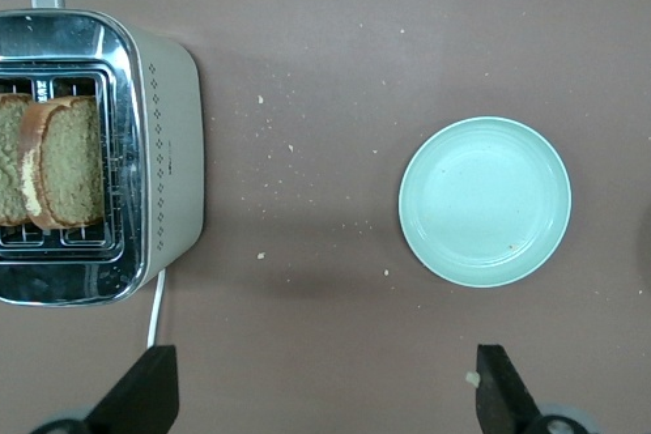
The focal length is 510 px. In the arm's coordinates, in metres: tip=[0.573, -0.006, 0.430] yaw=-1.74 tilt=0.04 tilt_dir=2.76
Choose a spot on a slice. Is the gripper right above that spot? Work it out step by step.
Slice: at (62, 183)
Going straight down, the gripper lands at: (355, 171)
Offset right in the image ~ -0.222 m
Offset up in the image ~ 0.022 m, ignoring height (the point only appears below the landing spot because of the viewpoint)
Image right, in the arm's axes = (cos(yaw), sin(yaw)) = (cos(-1.74), sin(-1.74)) = (-0.168, -0.986)
Image up, in the arm's axes = (-sin(yaw), cos(yaw)) = (0.986, -0.168)
Move = offset right * image right + offset up * image up = -0.222 * (-0.168, -0.986) + 0.022 * (0.986, -0.168) = (0.059, 0.215) m
Goal = tip + move = (0.573, -0.006) + (0.059, 0.215) = (0.632, 0.209) m
Length of the move = sqrt(0.059**2 + 0.215**2) = 0.223 m
Lined up (within 0.02 m)? 0.223 >= 0.02, so no
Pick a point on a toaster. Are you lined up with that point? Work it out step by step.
Toaster: at (47, 50)
Going straight down, the gripper lands at: (355, 171)
Offset right in the image ~ -0.240 m
Offset up in the image ~ 0.125 m
Image right, in the arm's axes = (cos(yaw), sin(yaw)) = (cos(-1.74), sin(-1.74)) = (-0.168, -0.986)
Image up, in the arm's axes = (-sin(yaw), cos(yaw)) = (0.986, -0.168)
Move = offset right * image right + offset up * image up = -0.240 * (-0.168, -0.986) + 0.125 * (0.986, -0.168) = (0.164, 0.216) m
Goal = tip + move = (0.573, -0.006) + (0.164, 0.216) = (0.737, 0.210) m
Length of the move = sqrt(0.164**2 + 0.216**2) = 0.271 m
Lined up (within 0.02 m)? 0.271 >= 0.02, so no
